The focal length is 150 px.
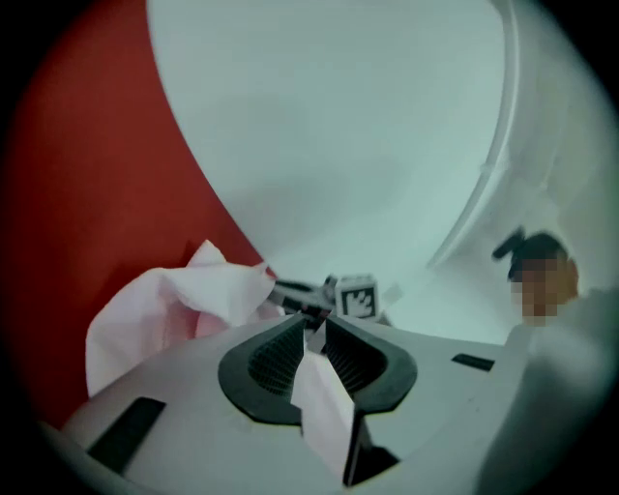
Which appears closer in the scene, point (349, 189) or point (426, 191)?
point (349, 189)

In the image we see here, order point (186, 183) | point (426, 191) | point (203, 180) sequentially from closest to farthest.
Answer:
point (186, 183), point (203, 180), point (426, 191)

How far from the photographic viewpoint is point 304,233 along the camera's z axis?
16.70 inches

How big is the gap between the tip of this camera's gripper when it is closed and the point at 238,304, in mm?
131

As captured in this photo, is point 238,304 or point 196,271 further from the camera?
point 238,304

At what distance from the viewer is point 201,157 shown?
198mm

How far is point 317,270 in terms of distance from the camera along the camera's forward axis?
0.599 meters

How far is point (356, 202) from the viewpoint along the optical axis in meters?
0.412

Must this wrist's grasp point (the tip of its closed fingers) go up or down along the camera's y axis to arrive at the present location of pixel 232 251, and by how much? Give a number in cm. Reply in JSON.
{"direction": "up", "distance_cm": 3.8}

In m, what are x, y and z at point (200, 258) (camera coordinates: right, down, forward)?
(-0.124, 0.016, 0.138)

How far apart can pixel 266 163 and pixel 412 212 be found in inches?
24.19

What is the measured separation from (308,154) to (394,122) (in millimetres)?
238

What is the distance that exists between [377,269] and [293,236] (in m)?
0.677

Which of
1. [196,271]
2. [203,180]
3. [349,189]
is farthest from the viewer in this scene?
[349,189]

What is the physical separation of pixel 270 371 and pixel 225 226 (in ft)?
0.904

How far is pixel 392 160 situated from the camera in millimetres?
349

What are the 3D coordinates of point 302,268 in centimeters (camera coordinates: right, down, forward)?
(-4.2, 9.1, 54.7)

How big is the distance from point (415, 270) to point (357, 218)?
1389 mm

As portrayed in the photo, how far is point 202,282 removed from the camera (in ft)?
0.413

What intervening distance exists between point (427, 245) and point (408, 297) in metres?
0.750

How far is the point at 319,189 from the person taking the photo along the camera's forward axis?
34.2 centimetres

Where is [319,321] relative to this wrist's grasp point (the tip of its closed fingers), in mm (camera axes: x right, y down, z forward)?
(1, 64, 96)

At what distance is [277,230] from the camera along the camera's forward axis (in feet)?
1.246

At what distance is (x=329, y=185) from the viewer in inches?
13.44

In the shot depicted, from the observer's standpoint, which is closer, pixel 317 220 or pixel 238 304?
pixel 238 304

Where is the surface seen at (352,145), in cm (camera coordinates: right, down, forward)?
(8.8, -22.3, 28.7)

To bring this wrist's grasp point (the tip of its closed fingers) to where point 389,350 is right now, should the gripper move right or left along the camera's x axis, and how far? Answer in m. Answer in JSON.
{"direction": "right", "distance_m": 0.026}
